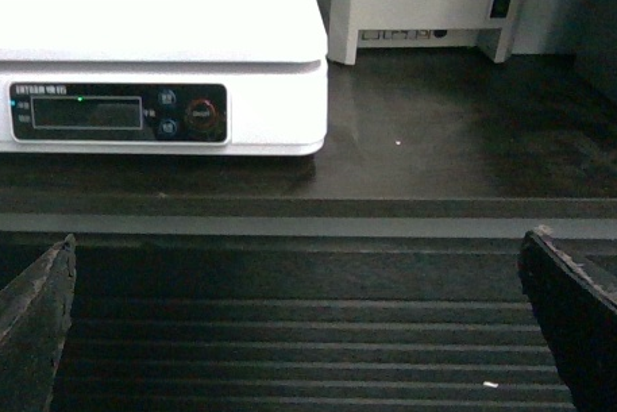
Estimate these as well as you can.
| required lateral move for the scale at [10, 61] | left |
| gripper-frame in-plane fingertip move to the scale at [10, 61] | 15 centimeters left and 6 centimeters down |
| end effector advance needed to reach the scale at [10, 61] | 23 centimeters |
